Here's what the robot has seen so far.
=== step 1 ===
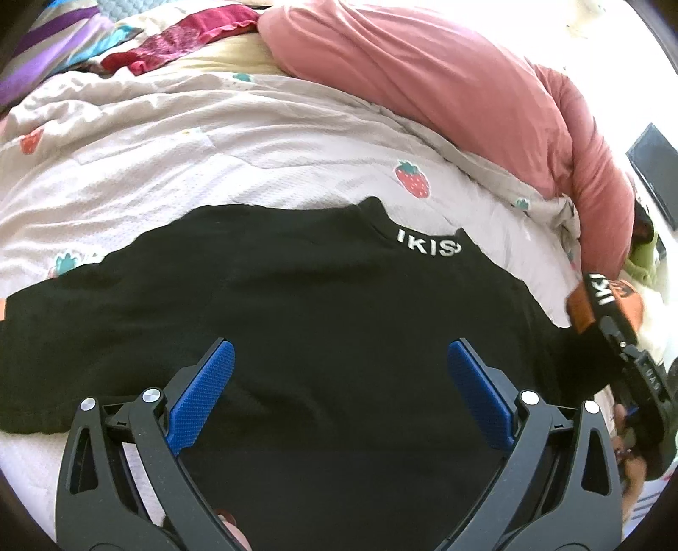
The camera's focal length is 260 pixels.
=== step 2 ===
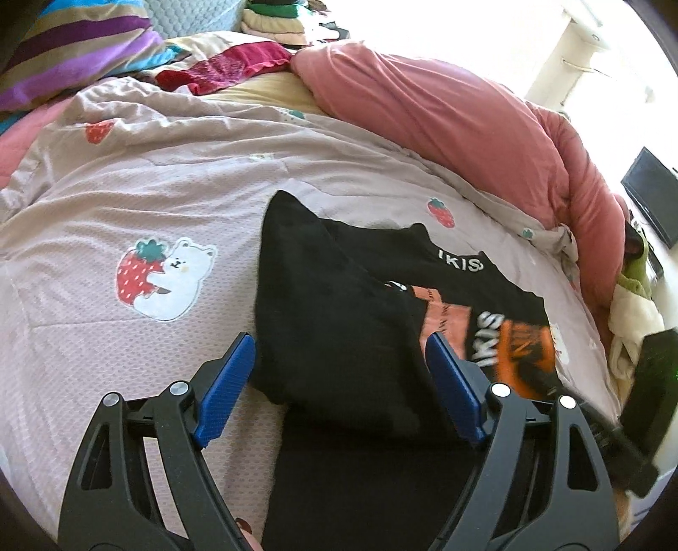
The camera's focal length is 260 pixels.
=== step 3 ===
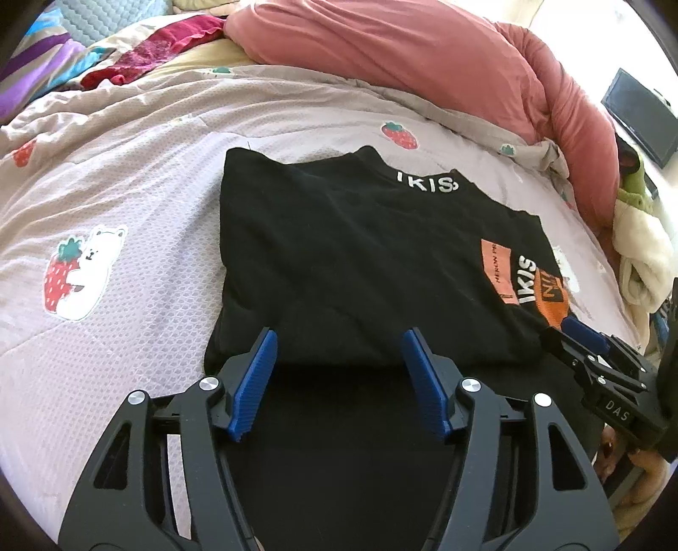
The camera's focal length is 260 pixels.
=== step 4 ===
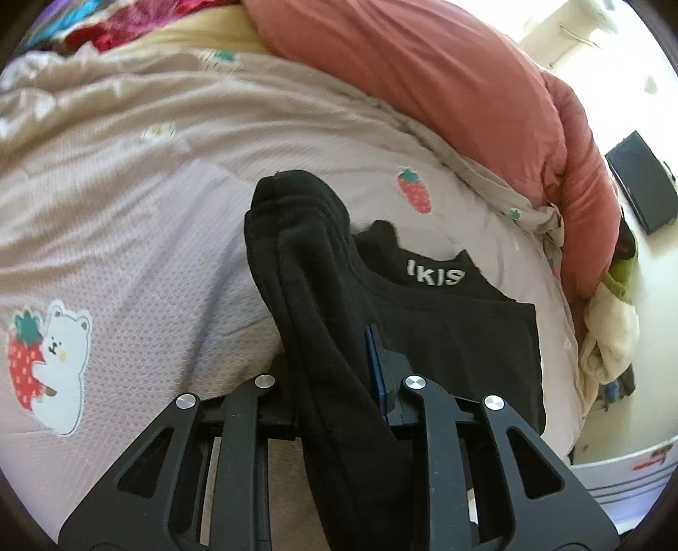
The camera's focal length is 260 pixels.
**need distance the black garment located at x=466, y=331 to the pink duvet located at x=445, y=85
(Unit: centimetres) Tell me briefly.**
Estimated: 34.1cm.

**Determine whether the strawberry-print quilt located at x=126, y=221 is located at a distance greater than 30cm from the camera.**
No

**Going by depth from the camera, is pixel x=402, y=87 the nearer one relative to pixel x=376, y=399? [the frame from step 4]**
No

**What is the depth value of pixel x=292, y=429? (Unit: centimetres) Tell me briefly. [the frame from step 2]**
Pixel x=292, y=429 sits about 14.3cm away.

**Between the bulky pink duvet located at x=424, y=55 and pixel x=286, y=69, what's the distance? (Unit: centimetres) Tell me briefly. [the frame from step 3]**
About 24.4cm.

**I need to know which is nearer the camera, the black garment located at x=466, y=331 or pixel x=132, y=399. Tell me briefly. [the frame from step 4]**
pixel x=132, y=399

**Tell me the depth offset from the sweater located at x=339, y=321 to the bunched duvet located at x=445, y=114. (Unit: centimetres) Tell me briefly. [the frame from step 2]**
It's 25.0cm deeper.

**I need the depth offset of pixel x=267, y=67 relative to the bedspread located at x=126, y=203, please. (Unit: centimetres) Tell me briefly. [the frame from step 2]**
Around 40.0cm, I think.

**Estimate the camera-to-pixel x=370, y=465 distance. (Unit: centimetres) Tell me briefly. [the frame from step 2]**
13.5cm.

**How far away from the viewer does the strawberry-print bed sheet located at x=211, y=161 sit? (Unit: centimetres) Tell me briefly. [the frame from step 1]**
Looks like 23.8cm.

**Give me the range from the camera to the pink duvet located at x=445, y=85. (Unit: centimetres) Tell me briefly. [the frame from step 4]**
It's 29.0cm away.

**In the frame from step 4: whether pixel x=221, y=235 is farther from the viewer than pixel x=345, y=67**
No

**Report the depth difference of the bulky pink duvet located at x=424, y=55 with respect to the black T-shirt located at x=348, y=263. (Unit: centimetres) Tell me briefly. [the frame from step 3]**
About 16.2cm.

